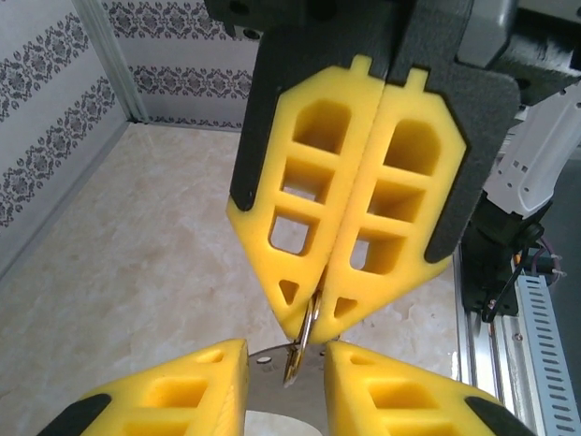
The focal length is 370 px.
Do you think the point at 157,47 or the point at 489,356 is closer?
the point at 489,356

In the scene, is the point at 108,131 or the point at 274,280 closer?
the point at 274,280

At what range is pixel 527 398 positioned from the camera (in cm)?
44.7

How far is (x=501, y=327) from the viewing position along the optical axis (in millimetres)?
504

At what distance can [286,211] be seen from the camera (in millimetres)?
84

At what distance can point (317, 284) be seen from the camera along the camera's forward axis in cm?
8.8

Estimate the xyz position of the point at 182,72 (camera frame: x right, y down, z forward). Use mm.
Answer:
(-240, -324, 817)

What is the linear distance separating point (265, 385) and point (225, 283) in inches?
18.85

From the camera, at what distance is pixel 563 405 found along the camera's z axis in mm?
439

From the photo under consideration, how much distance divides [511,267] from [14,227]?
0.83 metres

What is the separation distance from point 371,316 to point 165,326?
0.30 meters

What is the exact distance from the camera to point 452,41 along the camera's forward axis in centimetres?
7.1

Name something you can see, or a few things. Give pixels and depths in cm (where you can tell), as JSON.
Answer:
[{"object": "ring", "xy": [307, 338]}, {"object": "flat silver key", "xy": [271, 387], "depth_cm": 10.9}]

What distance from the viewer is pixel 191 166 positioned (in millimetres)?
757

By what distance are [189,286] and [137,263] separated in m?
0.11

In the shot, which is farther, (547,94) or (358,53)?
(547,94)

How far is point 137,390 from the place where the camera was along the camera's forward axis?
0.215ft

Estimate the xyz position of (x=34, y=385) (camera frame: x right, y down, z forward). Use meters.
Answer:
(-0.351, 0.229, 0.488)
